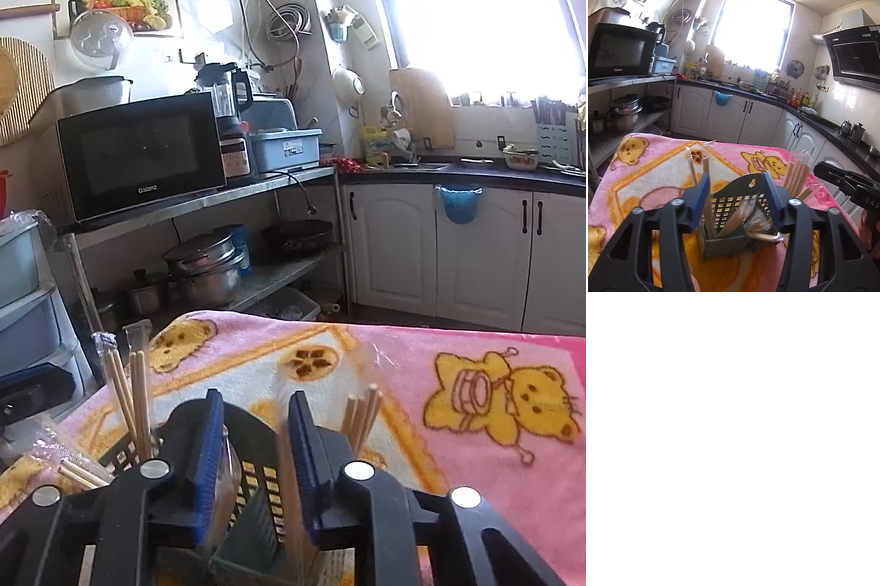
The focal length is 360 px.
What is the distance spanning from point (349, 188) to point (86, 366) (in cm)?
126.0

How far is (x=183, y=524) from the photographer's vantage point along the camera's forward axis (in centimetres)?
6.1

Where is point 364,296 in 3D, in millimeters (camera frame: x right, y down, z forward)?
(349, 18, 1717)

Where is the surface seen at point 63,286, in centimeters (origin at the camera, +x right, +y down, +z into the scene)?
(-64.3, -2.7, 85.7)

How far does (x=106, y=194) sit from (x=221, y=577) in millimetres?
787

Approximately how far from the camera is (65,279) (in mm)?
851

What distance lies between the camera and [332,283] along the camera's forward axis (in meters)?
1.682

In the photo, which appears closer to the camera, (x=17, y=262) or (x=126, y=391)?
(x=126, y=391)

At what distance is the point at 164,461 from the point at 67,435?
0.458 m

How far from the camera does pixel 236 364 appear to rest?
536 millimetres

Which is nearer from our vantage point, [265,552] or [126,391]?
[265,552]

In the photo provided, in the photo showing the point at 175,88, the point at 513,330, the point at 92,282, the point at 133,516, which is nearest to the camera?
the point at 133,516

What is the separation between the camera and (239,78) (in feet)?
3.401

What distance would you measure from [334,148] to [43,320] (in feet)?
5.104

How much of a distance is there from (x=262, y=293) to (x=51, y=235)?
27.37 inches

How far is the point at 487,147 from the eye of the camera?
60.88 inches

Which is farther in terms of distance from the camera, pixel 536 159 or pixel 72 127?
pixel 536 159

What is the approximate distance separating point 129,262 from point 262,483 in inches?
44.41

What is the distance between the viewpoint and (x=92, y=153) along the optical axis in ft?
2.215

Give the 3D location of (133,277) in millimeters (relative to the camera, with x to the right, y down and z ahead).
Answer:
(-551, -58, 1150)

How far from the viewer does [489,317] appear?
53.82 inches

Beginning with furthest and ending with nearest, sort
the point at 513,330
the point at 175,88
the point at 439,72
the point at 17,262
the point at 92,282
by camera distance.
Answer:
the point at 439,72
the point at 513,330
the point at 175,88
the point at 92,282
the point at 17,262

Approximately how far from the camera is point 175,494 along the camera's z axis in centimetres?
6.9
